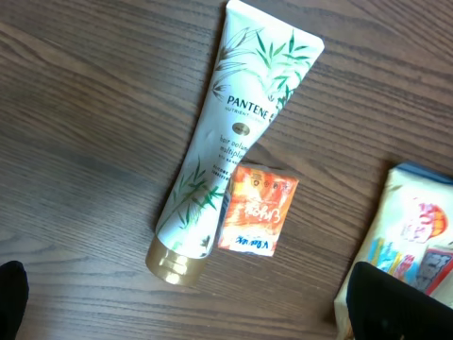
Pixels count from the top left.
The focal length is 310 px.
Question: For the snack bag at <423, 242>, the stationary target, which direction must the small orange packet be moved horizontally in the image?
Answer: right

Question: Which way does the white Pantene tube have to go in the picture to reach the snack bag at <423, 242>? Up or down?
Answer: down

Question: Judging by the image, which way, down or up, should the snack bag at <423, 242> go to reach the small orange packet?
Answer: up

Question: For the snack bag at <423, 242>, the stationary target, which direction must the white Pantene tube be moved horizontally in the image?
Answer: right

